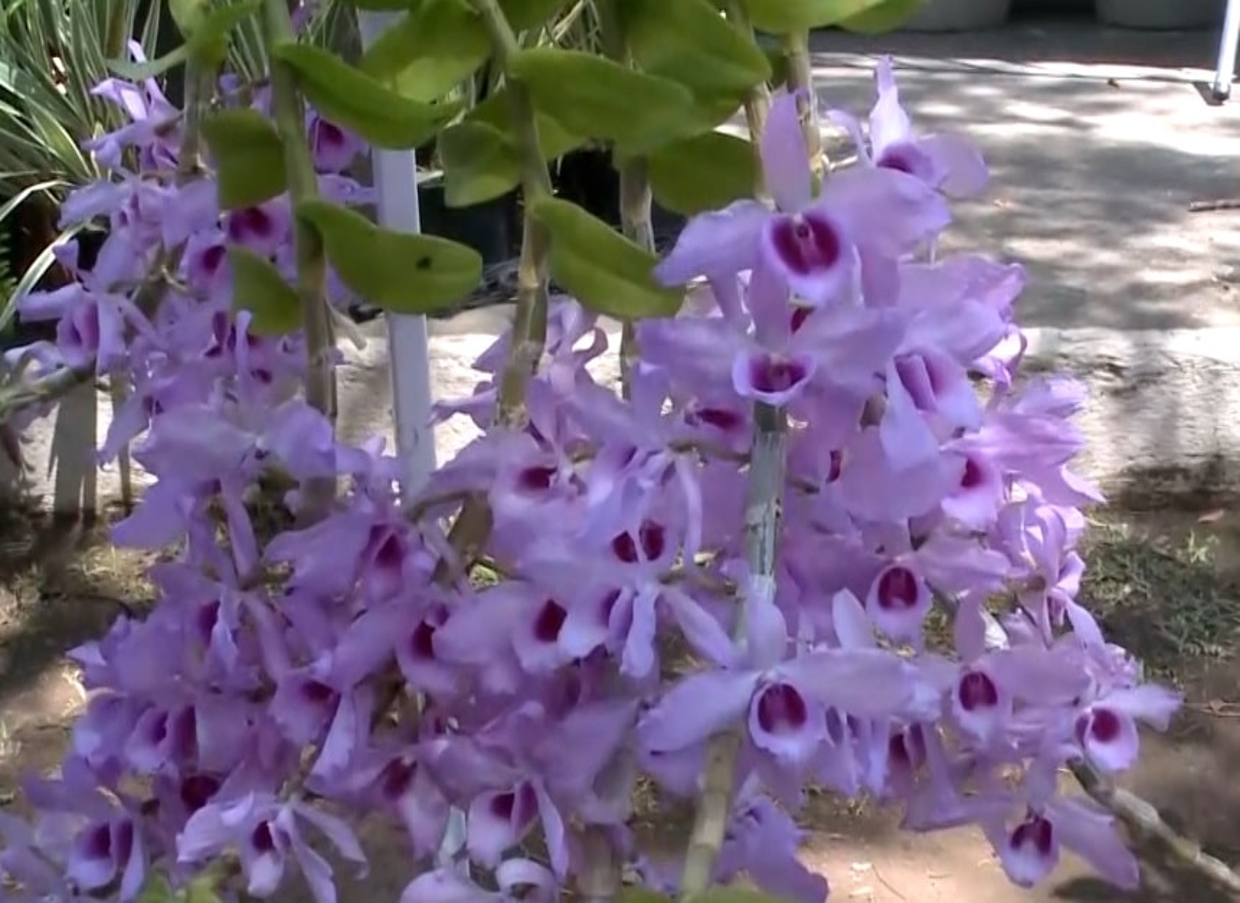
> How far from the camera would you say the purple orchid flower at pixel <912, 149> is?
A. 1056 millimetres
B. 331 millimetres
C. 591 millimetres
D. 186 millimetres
A
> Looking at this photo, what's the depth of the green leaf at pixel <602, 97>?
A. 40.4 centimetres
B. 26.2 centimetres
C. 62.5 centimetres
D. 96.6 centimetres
D
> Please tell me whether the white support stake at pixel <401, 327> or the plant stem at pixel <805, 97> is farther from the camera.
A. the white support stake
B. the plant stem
A
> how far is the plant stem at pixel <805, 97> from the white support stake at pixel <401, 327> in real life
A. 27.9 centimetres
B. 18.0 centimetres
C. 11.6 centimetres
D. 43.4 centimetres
D
